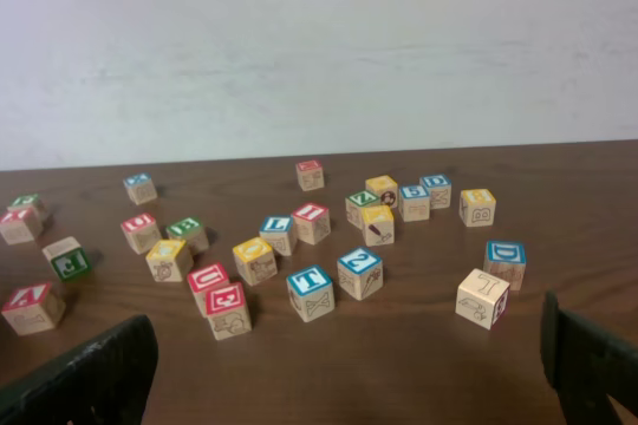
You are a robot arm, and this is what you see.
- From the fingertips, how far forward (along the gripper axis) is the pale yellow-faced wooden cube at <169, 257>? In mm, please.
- ~240 mm.
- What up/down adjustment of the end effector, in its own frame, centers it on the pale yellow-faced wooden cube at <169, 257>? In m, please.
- Down by 0.121 m.
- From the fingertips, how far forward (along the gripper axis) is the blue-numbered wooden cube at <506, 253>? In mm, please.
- ~216 mm.
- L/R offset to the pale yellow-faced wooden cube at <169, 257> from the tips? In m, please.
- Left by 0.170 m.
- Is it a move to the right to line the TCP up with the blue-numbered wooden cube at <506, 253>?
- Yep.
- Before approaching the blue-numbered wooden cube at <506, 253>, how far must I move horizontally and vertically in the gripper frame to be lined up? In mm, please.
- Right by 138 mm and down by 100 mm.
